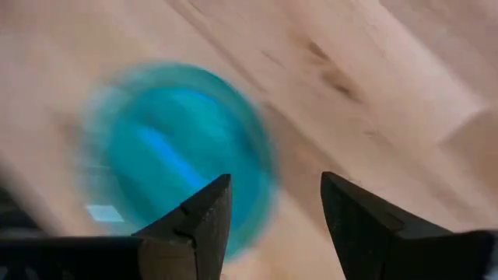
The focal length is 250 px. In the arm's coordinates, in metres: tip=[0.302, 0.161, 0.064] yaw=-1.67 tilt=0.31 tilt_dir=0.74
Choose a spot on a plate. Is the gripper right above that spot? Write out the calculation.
Plate: pixel (183, 155)
Going straight down, the gripper lands at: (290, 151)
Error right in the picture ≈ -0.082 m
Error up in the picture ≈ -0.006 m
Picture right, in the arm's axes = (cos(yaw), sin(yaw)) = (cos(-1.67), sin(-1.67)) = (-0.099, -0.995)
Picture up, in the arm's axes = (-sin(yaw), cos(yaw)) = (0.995, -0.099)
Move = error right · picture right + error up · picture up = -0.082 · (-0.099, -0.995) + (-0.006) · (0.995, -0.099) = (0.002, 0.082) m
Goal = tip + move = (0.302, 0.161) + (0.002, 0.082) = (0.304, 0.243) m
Length of the move = √(0.002² + 0.082²) = 0.082 m
Lined up (within 0.02 m)? 0.082 ≥ 0.02, so no
